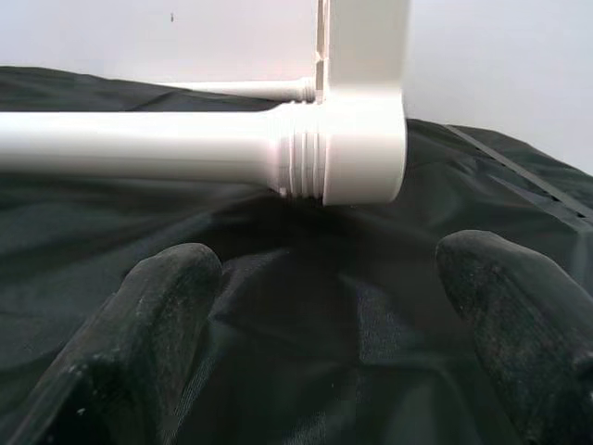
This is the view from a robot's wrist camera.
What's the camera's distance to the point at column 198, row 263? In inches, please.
3.4in

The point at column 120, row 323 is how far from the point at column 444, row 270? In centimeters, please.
7.7cm

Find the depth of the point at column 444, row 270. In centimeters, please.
9.8cm

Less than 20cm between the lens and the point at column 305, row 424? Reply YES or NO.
YES

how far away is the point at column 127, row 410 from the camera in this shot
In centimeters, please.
5.8cm

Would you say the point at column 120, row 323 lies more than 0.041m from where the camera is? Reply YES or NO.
YES

